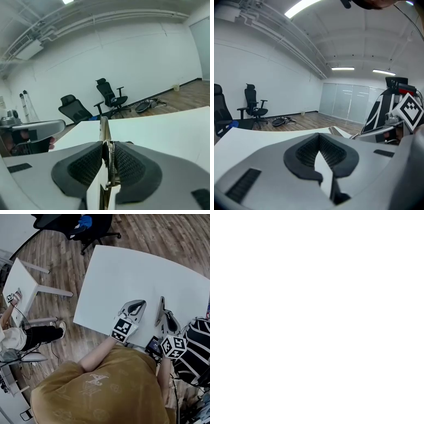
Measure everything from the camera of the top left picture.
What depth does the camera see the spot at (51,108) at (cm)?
I'd say 259.0 cm.
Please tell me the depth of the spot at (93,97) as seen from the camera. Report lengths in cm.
About 250.0 cm.
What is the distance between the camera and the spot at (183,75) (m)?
Somewhere near 2.213 m.
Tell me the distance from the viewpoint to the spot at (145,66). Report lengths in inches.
The spot at (145,66) sits about 87.6 in away.
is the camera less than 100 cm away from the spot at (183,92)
No.
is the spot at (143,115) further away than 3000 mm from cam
No.
